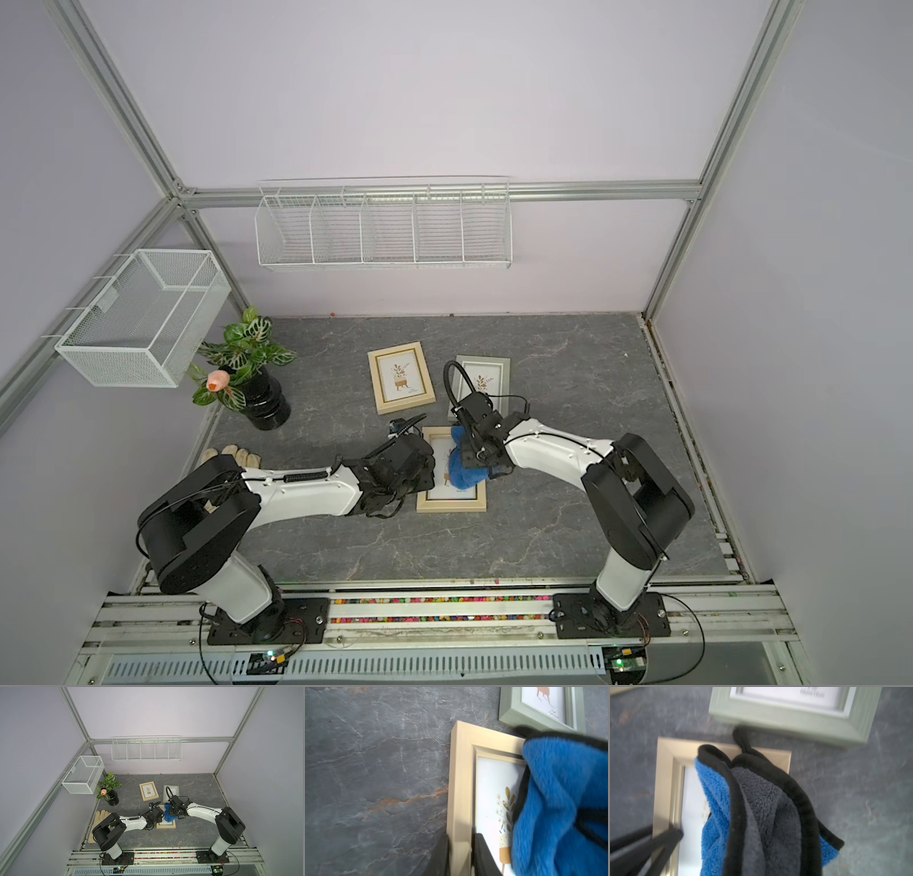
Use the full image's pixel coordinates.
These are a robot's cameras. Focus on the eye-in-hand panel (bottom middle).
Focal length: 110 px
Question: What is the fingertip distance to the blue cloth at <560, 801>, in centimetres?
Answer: It measures 9.1 centimetres.

